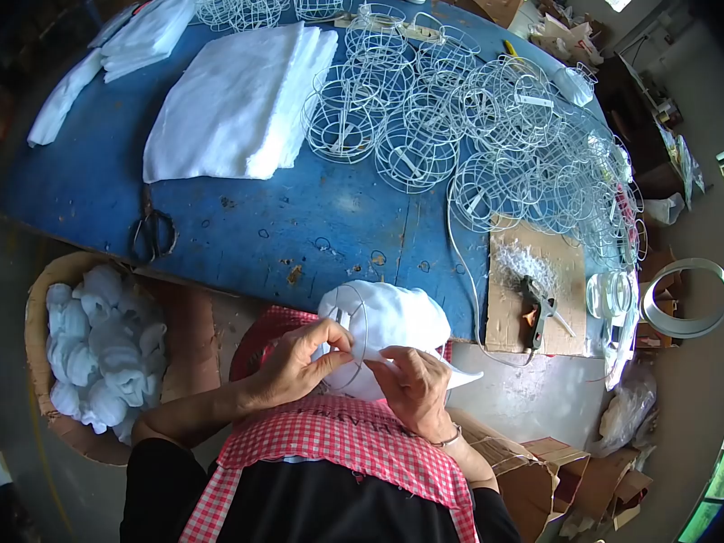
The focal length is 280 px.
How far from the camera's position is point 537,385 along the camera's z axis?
3.765 ft

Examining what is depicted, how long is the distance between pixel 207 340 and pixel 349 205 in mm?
792

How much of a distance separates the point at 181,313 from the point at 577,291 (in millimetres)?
1063

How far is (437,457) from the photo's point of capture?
232 mm

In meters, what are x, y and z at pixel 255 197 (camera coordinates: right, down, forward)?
(-0.178, -0.125, 0.432)

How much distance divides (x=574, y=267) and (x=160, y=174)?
2.868ft

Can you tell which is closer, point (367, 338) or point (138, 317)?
point (367, 338)

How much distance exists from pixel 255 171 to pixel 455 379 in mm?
435

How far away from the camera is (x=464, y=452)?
289 mm

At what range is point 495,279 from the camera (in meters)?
0.473

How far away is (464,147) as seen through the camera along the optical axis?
0.516 metres

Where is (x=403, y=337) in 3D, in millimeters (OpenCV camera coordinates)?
(43, 69, 285)

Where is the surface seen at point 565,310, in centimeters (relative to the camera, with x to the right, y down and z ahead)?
(44.8, 8.2, 48.7)

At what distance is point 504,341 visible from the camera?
1.477 ft

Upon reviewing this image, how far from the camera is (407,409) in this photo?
25.0cm

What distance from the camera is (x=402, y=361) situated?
0.245 m

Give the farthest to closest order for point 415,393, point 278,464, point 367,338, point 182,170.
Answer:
1. point 182,170
2. point 367,338
3. point 415,393
4. point 278,464

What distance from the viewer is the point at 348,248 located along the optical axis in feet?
1.460

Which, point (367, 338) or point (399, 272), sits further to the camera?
point (399, 272)

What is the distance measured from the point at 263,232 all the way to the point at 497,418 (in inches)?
51.88

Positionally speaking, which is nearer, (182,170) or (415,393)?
(415,393)

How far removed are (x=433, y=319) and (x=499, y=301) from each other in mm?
198

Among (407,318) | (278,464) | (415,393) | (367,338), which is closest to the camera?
(278,464)
